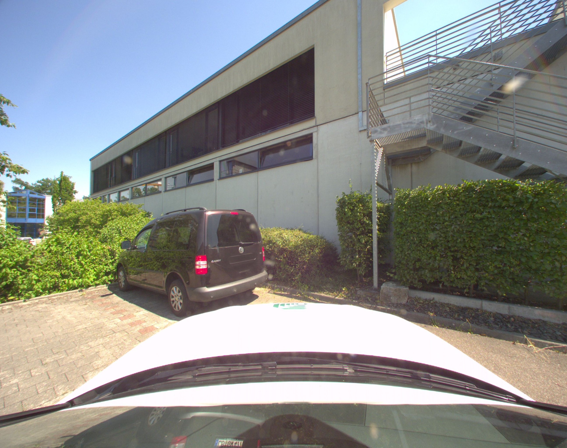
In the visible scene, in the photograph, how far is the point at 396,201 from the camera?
397 cm

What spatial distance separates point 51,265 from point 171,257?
361 centimetres

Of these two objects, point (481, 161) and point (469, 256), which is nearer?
point (469, 256)

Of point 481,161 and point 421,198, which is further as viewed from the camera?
point 481,161

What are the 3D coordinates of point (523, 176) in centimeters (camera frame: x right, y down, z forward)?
(421, -82, 377)

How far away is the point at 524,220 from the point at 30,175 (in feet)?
41.7

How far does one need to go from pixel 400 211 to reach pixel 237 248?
323 centimetres

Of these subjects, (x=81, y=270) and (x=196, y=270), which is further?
(x=81, y=270)

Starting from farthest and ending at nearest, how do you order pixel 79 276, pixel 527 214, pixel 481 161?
pixel 79 276
pixel 481 161
pixel 527 214

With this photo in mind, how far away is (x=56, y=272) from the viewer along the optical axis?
504 centimetres

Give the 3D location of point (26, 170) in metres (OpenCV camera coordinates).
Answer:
(-8.49, -1.68, 6.89)

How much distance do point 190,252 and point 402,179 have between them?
18.8 ft

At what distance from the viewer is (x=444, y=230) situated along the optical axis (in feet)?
11.7

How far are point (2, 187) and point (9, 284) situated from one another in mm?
3841

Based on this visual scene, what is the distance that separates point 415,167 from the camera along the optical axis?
230 inches

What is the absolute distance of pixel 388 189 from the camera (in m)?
6.11

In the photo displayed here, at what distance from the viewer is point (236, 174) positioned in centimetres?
1007

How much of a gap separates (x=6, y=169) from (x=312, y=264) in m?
9.95

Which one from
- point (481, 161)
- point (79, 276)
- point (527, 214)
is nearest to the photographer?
point (527, 214)

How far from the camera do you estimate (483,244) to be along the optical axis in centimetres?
333

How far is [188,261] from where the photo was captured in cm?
348

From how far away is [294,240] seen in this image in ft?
16.9

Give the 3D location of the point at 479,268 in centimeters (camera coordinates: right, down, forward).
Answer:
(316, 75, 349)
